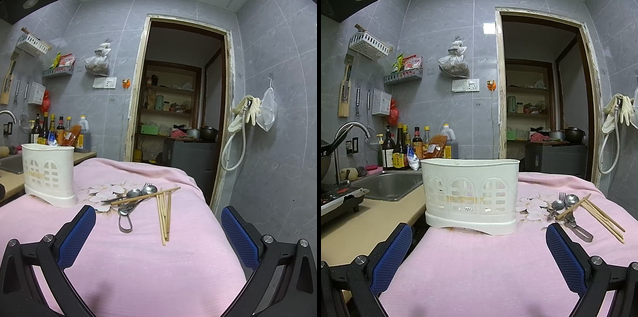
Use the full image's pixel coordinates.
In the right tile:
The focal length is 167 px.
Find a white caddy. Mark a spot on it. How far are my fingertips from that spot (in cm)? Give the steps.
Where the fingertips would meet: pixel (476, 220), depth ~ 13.1 cm
White caddy: pixel (471, 195), depth ~ 27.9 cm
Ahead = object depth - fingertip depth = 27.9 - 13.1 = 14.8 cm
Right of the fingertips ~ -1.0 cm
Down from the fingertips ~ -0.4 cm
Straight-line distance = sqrt(ahead**2 + right**2 + down**2) = sqrt(14.8**2 + (-1.0)**2 + (-0.4)**2) = 14.8 cm
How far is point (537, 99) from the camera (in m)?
2.131
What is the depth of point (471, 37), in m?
0.846
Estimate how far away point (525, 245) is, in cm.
24.3
